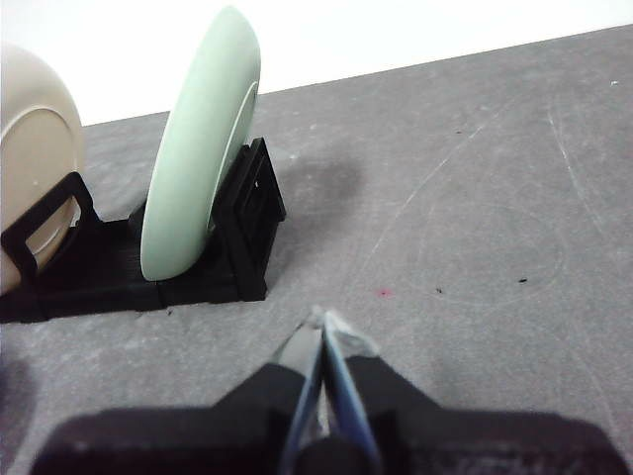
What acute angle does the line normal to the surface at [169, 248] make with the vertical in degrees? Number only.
60
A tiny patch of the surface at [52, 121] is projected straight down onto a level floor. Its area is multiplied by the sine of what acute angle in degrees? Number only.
24
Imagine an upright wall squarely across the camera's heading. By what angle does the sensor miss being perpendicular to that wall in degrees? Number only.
55
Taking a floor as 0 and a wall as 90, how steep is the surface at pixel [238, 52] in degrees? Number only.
82
